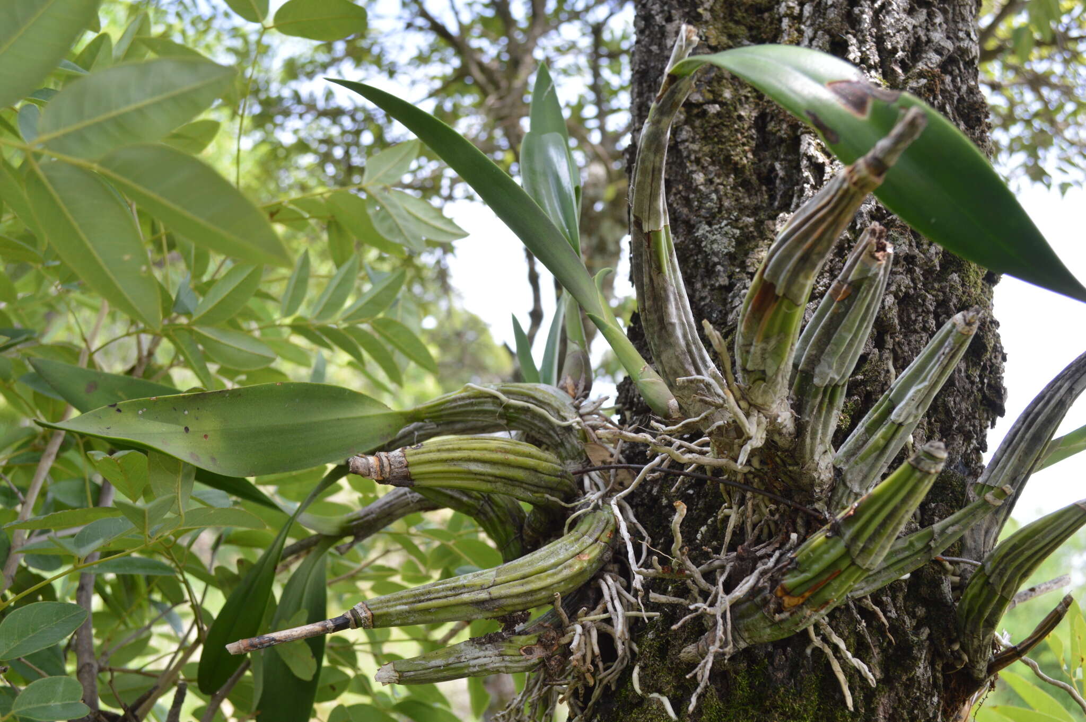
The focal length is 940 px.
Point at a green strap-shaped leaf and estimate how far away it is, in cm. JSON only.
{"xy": [249, 425], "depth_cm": 37.2}
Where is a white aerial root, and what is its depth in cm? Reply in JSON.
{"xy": [832, 666], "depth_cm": 32.7}
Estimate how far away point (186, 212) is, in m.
0.25
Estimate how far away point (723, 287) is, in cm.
42.7
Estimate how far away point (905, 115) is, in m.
0.24
